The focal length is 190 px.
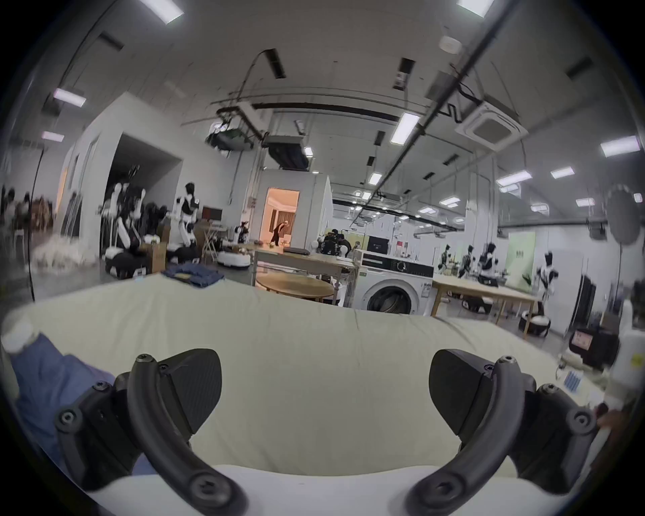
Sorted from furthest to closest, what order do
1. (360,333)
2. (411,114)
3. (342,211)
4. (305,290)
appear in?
(342,211) > (411,114) > (305,290) > (360,333)

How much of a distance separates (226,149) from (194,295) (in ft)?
20.982

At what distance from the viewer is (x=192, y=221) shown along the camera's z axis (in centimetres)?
303.2

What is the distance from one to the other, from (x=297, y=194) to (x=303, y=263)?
17.649 ft

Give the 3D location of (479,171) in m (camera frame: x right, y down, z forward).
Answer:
(5.629, -3.155, 4.876)

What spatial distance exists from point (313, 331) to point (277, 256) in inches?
37.44

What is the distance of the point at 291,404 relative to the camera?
0.926 feet

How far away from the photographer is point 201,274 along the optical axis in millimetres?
820

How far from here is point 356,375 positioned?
1.327ft

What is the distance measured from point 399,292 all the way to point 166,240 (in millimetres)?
4785

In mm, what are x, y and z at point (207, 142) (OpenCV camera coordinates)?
(-3453, -3471, 4359)

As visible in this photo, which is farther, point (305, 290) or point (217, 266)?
point (217, 266)

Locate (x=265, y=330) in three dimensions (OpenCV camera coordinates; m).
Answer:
(-0.177, 0.222, 0.548)

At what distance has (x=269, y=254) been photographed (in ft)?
4.863

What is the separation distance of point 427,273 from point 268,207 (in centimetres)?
628.5

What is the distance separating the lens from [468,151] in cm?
478.7

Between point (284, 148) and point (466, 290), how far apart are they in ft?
17.320

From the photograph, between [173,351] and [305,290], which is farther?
[305,290]

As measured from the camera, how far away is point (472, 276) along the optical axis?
4273 millimetres

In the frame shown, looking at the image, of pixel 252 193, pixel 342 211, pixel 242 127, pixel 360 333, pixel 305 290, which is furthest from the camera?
pixel 342 211

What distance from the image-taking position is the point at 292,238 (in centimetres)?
628.9

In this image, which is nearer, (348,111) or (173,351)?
(173,351)

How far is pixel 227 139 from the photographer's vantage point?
14.550 feet
